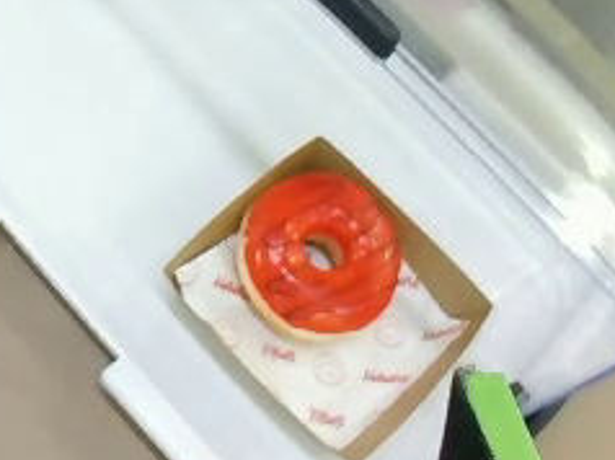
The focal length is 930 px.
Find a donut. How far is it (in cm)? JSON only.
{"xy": [316, 236], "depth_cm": 50.3}
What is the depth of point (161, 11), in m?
0.590
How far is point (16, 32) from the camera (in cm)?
56.3
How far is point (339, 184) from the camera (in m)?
0.513
